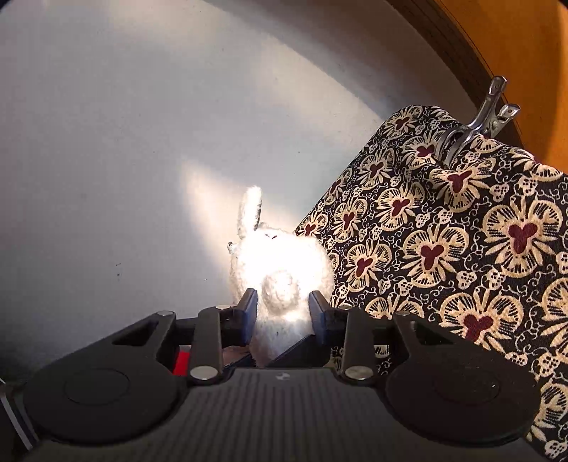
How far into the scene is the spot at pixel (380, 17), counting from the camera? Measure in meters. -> 0.175 meters
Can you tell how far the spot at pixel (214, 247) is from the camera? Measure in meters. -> 0.313 meters
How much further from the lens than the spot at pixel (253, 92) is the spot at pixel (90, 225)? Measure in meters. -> 0.056 meters
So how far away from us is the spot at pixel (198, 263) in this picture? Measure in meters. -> 0.326 meters
